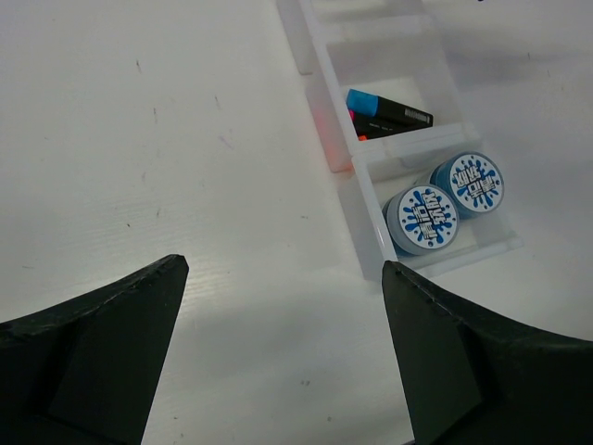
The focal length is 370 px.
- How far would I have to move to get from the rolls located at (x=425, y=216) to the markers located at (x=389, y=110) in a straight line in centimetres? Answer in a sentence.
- My estimate is 14.6cm.
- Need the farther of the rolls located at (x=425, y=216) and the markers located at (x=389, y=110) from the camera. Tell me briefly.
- Probably the markers.
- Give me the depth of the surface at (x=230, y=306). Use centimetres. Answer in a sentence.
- It's roughly 34.1cm from the lens.
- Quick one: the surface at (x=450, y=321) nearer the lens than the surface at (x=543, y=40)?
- Yes
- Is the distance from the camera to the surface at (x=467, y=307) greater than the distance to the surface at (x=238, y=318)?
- No
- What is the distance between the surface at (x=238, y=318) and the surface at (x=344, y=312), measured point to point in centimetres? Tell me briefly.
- Around 10.5cm.
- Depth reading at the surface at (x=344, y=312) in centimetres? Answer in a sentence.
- It's about 36.4cm away.
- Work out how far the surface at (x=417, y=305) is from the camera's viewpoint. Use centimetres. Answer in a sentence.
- The depth is 10.5cm.
